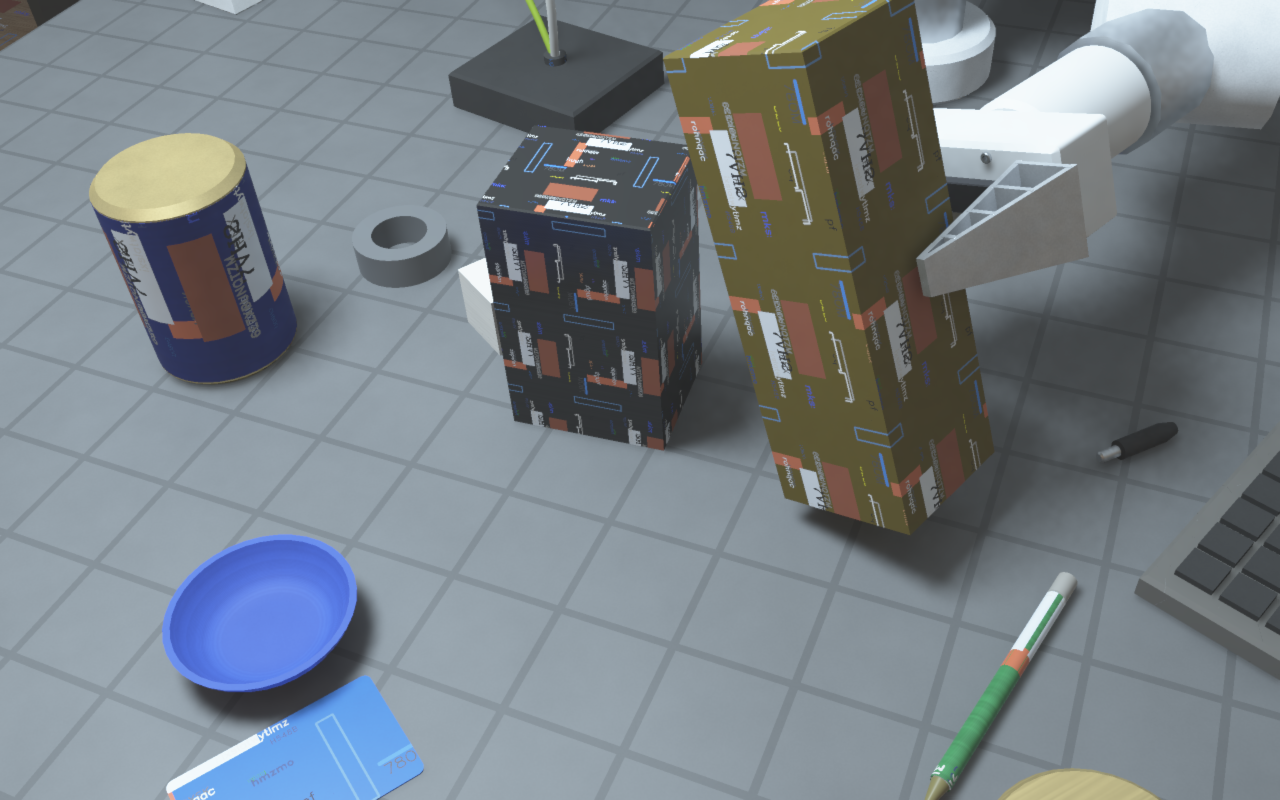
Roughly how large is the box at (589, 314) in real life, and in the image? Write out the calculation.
Physical size ≈ 14.4 cm
Edges: (585, 132), (593, 436)
Size in pixels = √((593 − 585)² + (436 − 132)²) = 304 px
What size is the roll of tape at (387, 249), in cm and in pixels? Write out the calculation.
Physical size ≈ 5.2 cm
Edges: (356, 258), (447, 235)
Size in pixels = √((447 − 356)² + (258 − 235)²) = 94 px
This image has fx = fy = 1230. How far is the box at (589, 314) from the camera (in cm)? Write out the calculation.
Depth = focal length × physical size ÷ size in pixels = 1230 × 14.4 ÷ 304 = 58.3 cm
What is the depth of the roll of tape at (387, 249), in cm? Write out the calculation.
Depth = focal length × physical size ÷ size in pixels = 1230 × 5.2 ÷ 94 = 68.0 cm
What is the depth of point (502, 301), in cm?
55.7
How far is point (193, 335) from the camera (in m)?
0.62
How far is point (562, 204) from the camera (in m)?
0.52
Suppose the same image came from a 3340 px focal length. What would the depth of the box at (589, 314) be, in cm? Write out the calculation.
Depth = focal length × physical size ÷ size in pixels = 3340 × 14.4 ÷ 304 = 158.2 cm
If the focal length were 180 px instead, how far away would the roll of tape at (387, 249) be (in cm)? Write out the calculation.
Depth = focal length × physical size ÷ size in pixels = 180 × 5.2 ÷ 94 = 10.0 cm
